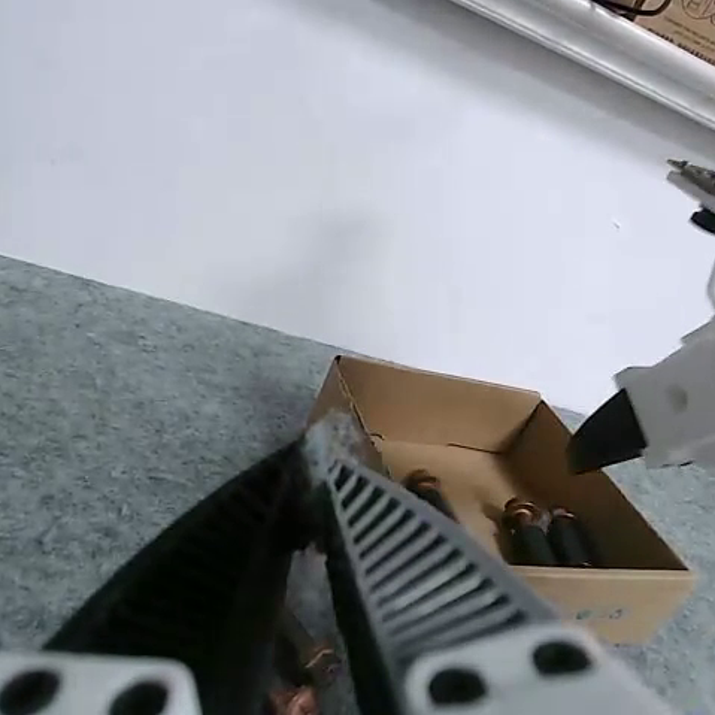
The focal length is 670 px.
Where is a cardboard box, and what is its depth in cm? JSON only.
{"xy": [490, 439], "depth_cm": 44.5}
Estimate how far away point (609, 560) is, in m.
0.366
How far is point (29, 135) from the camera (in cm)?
38.8
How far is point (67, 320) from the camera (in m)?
0.382
